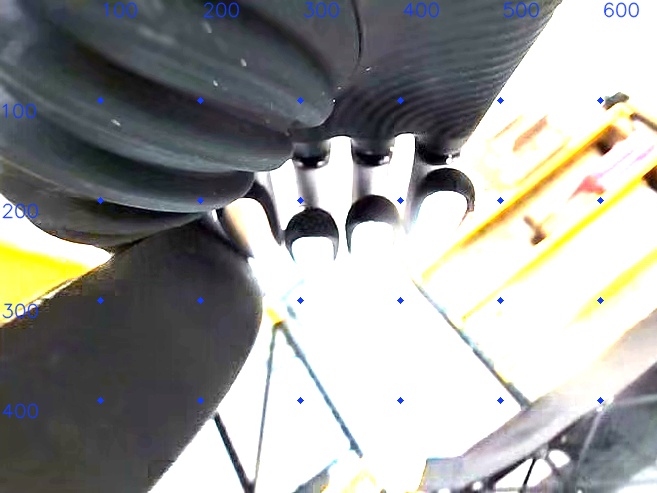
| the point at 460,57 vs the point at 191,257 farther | The point at 191,257 |
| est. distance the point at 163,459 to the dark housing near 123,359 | 30 millimeters |
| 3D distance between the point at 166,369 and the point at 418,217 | 93 millimeters |
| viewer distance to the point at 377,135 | 93 millimeters |
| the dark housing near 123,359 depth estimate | 83 millimeters |
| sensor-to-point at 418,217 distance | 111 millimeters |
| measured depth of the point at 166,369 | 87 millimeters |
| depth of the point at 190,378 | 90 millimeters |
